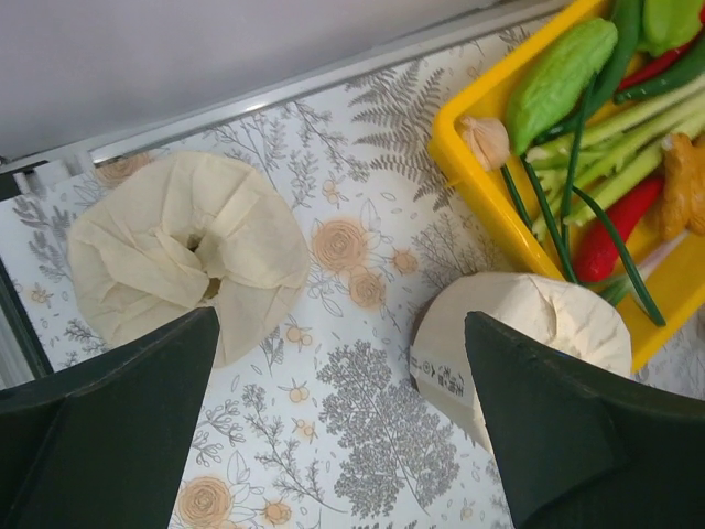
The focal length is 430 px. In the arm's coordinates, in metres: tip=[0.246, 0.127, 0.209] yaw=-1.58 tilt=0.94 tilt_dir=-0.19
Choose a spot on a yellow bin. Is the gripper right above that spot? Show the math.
Yellow bin: pixel (676, 283)
Spot straight below the gripper: (283, 301)
Error right in the image ≈ 0.317 m
Error up in the image ≈ 0.015 m
Image right, in the arm's axes = (cos(yaw), sin(yaw)) = (cos(-1.58), sin(-1.58)) = (-0.009, -1.000)
Image up, in the arm's axes = (-sin(yaw), cos(yaw)) = (1.000, -0.009)
Move = error right × image right + error up × image up = 0.317 × (-0.009, -1.000) + 0.015 × (1.000, -0.009) = (0.012, -0.317) m
Goal = tip + move = (0.246, 0.127) + (0.012, -0.317) = (0.258, -0.190) m
Distance to move = √(0.012² + (-0.317)²) = 0.317 m
Lined up (within 0.02 m)? 0.317 ≥ 0.02, so no
